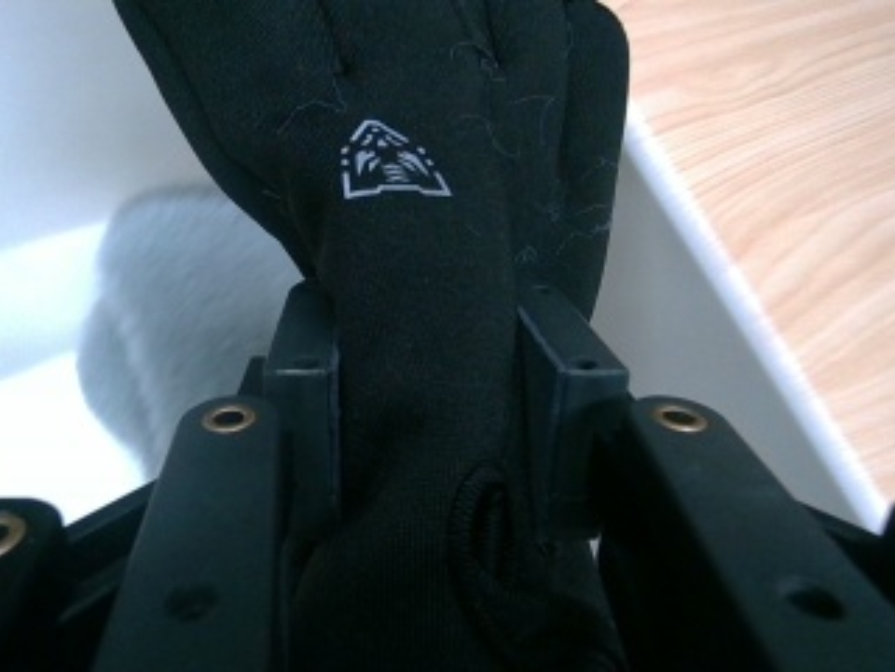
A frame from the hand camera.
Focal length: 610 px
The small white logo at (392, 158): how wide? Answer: 14 mm
